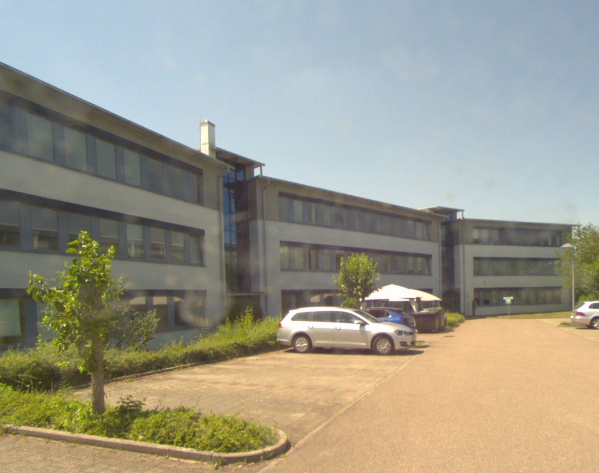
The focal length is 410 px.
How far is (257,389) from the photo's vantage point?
7962 millimetres

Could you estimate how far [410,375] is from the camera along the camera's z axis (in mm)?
8955

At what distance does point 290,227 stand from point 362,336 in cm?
1679

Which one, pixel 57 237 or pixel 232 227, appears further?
pixel 232 227

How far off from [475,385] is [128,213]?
16.3m

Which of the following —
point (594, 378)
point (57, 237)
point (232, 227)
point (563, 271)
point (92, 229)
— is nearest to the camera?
point (594, 378)

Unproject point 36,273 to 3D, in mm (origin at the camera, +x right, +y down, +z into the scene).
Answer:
(-8832, 1441, 15669)

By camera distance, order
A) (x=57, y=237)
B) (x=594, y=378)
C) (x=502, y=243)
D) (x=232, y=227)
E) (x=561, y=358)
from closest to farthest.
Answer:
1. (x=594, y=378)
2. (x=561, y=358)
3. (x=57, y=237)
4. (x=232, y=227)
5. (x=502, y=243)

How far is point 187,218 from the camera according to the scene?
73.2 feet

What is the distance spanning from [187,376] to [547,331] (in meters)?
17.6

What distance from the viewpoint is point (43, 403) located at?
7025 mm

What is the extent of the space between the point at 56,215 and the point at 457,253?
3455 centimetres

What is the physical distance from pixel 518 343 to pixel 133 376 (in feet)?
42.7

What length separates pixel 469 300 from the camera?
39.5 meters

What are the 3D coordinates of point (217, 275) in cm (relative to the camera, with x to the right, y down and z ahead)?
(-432, 225, 2369)

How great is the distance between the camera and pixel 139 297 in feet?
62.6

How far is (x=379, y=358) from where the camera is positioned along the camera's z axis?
11807 millimetres

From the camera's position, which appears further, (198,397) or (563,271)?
(563,271)

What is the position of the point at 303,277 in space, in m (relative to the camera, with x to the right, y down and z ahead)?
(0.42, 2.83, 28.33)

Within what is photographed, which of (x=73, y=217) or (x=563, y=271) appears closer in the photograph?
(x=73, y=217)

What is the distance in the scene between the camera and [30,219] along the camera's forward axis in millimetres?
16073

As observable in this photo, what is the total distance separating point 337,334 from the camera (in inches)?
486

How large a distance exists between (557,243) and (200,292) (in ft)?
131
